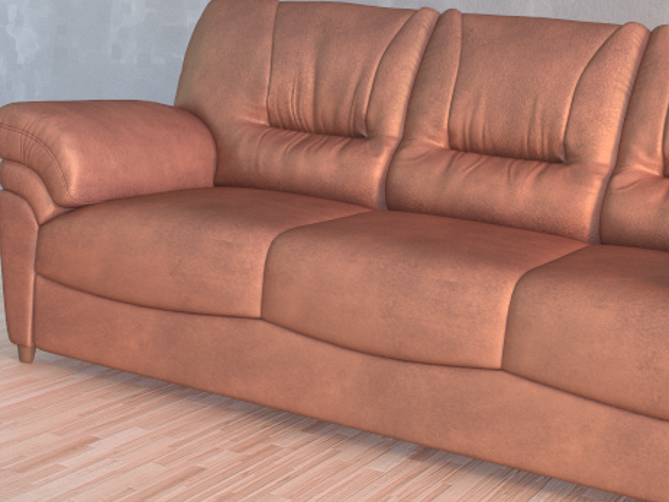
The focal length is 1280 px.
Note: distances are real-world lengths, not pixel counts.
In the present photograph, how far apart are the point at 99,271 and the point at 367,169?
0.77 meters

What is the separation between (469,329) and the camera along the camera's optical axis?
2.63 metres

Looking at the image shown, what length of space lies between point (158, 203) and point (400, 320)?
718 millimetres

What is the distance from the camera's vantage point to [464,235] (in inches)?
117

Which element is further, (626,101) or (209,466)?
(626,101)

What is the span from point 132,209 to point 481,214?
861 millimetres

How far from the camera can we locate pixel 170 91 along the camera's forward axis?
4.94 metres

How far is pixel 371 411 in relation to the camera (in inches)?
109

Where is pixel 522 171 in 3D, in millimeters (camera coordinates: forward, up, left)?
(3212, 194, -458)

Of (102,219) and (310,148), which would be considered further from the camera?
(310,148)

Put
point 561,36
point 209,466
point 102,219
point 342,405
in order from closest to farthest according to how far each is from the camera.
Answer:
point 209,466
point 342,405
point 102,219
point 561,36

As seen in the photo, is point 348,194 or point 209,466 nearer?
point 209,466

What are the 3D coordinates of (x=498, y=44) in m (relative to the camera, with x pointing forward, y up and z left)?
(3.35, 0.53, -0.42)

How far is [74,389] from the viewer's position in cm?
303

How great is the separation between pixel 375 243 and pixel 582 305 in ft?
1.57

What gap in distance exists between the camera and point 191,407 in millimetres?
2986

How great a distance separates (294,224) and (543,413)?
0.74 m

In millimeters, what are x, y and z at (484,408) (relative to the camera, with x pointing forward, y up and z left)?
(2647, -323, -305)

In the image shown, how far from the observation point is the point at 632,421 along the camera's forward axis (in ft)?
8.27

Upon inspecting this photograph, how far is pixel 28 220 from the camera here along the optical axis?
311 centimetres

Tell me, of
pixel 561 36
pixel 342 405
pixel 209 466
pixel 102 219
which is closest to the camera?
pixel 209 466

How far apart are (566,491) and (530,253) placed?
515 mm

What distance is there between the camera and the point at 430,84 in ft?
11.1
